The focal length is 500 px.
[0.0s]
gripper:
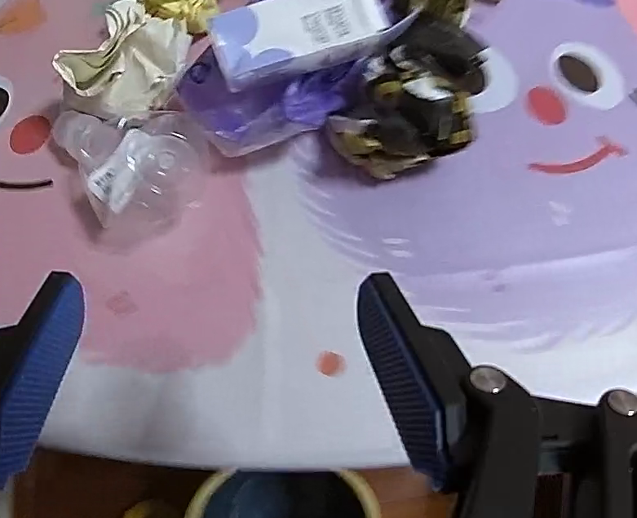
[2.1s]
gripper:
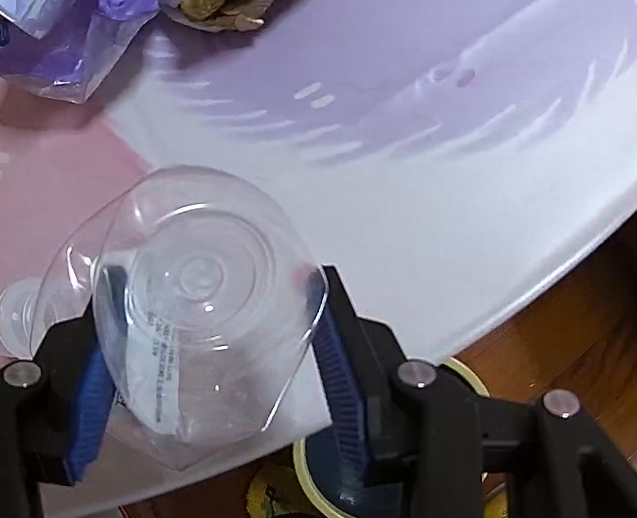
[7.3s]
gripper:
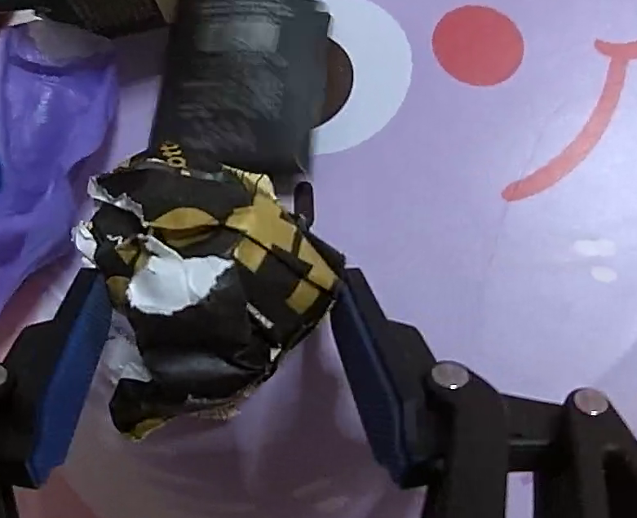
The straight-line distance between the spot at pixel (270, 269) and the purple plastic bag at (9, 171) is 3.8 in.
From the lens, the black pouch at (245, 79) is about 6.3 in away.
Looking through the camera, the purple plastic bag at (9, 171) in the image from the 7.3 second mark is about 5.6 in away.
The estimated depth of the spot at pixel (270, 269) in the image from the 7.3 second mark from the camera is 4.7 in.
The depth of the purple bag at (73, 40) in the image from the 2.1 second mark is 6.9 in.
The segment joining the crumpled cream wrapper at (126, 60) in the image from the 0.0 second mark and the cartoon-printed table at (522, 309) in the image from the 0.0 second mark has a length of 11.3 in.
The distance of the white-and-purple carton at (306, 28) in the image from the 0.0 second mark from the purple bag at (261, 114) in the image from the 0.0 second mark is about 2.2 in.
